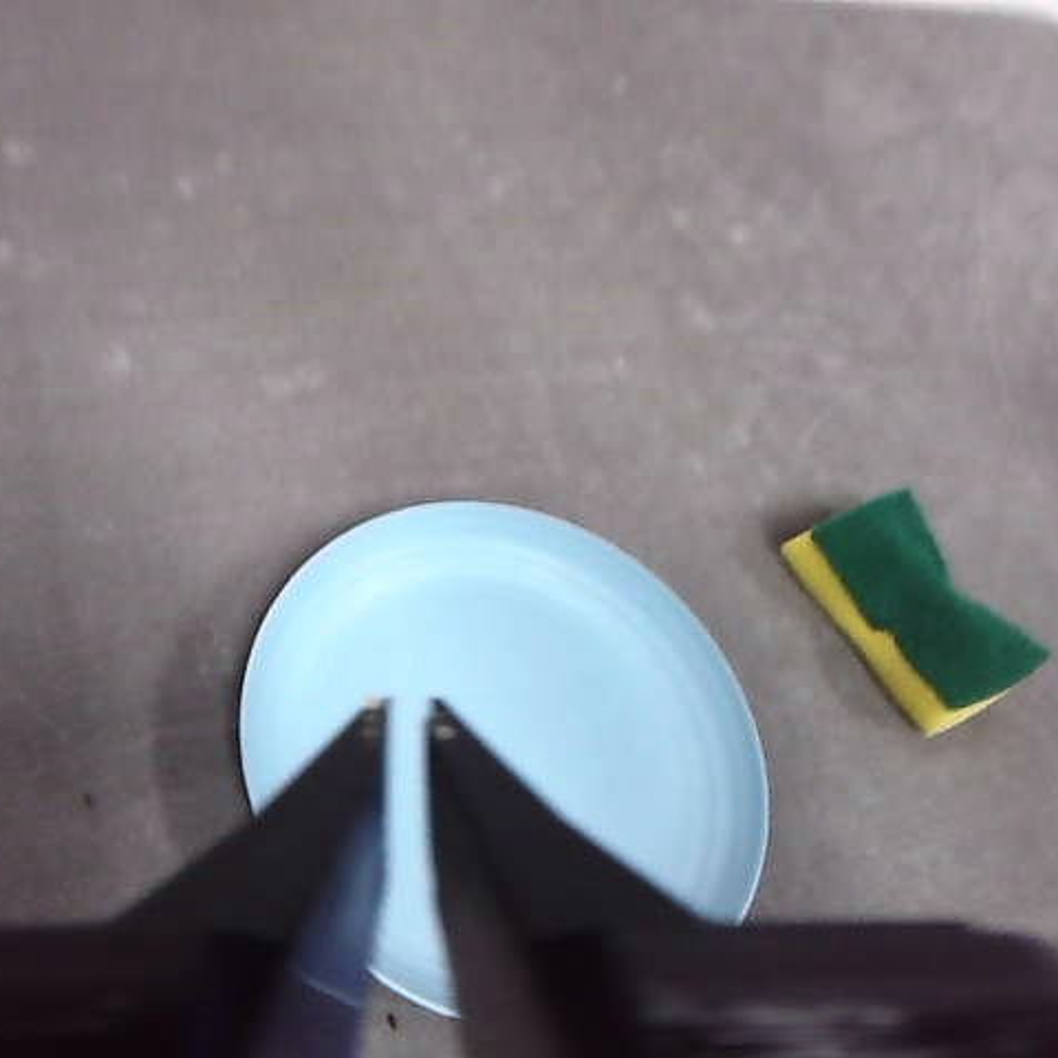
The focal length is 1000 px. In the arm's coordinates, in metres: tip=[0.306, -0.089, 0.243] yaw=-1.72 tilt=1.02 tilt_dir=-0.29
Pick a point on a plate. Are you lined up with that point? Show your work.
Plate: at (501, 611)
Where the gripper would land, going straight down: (238, 1055)
Error right in the picture ≈ 0.089 m
Error up in the picture ≈ 0.165 m
Picture right, in the arm's axes = (cos(yaw), sin(yaw)) = (cos(-1.72), sin(-1.72)) = (-0.149, -0.989)
Picture up, in the arm's axes = (-sin(yaw), cos(yaw)) = (0.989, -0.149)
Move = error right × picture right + error up × picture up = 0.089 × (-0.149, -0.989) + 0.165 × (0.989, -0.149) = (0.150, -0.113) m
Goal = tip + move = (0.306, -0.089) + (0.150, -0.113) = (0.456, -0.202) m
Distance to move = √(0.150² + (-0.113)²) = 0.188 m
Lined up (within 0.02 m)? 0.188 ≥ 0.02, so no
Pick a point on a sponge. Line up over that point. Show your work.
Sponge: at (935, 649)
Where the gripper would land, going straight down: (238, 1055)
Error right in the picture ≈ 0.282 m
Error up in the picture ≈ 0.165 m
Picture right, in the arm's axes = (cos(yaw), sin(yaw)) = (cos(-1.72), sin(-1.72)) = (-0.149, -0.989)
Picture up, in the arm's axes = (-sin(yaw), cos(yaw)) = (0.989, -0.149)
Move = error right × picture right + error up × picture up = 0.282 × (-0.149, -0.989) + 0.165 × (0.989, -0.149) = (0.121, -0.303) m
Goal = tip + move = (0.306, -0.089) + (0.121, -0.303) = (0.427, -0.392) m
Distance to move = √(0.121² + (-0.303)²) = 0.326 m
Lined up before moving (within 0.02 m)? 0.326 ≥ 0.02, so no
